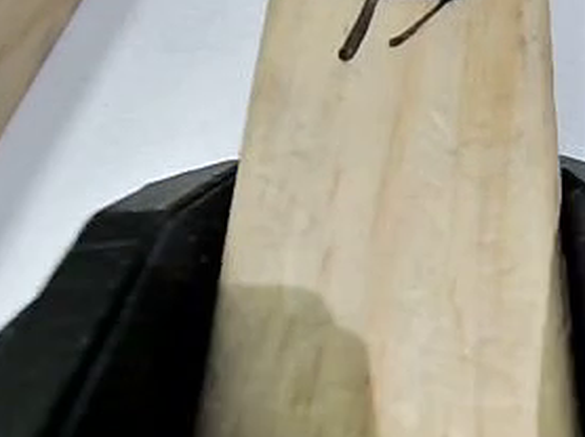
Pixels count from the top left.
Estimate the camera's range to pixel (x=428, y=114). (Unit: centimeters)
8.3
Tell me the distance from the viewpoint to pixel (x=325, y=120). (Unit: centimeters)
8.4
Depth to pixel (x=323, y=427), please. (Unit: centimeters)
7.1
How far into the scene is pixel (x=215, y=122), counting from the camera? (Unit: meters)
0.113
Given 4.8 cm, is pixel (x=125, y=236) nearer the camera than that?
no
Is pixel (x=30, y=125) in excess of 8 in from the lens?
no
